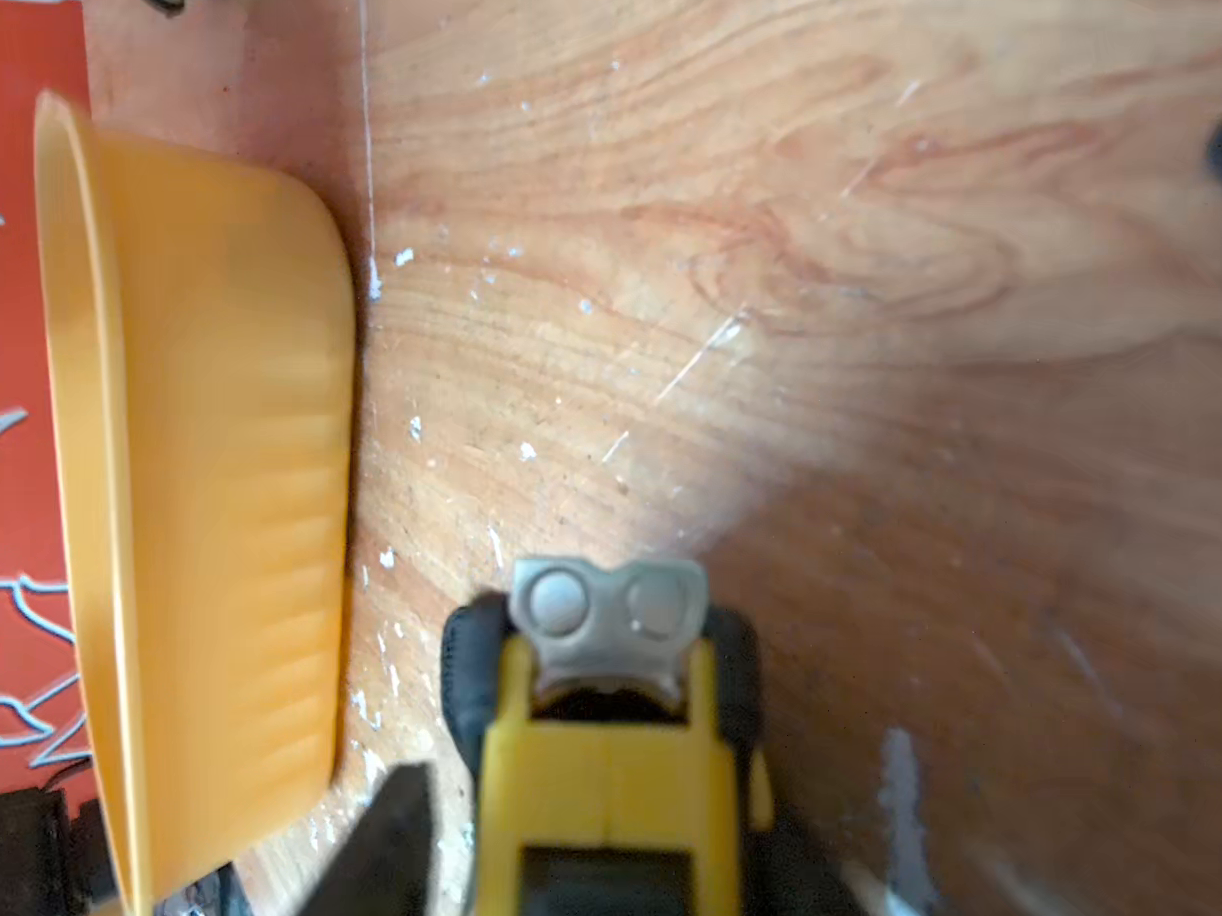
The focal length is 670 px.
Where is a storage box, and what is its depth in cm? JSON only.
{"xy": [213, 462], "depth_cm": 17.4}
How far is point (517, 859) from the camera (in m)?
0.066
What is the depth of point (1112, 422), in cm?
6.9
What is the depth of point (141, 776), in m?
0.185
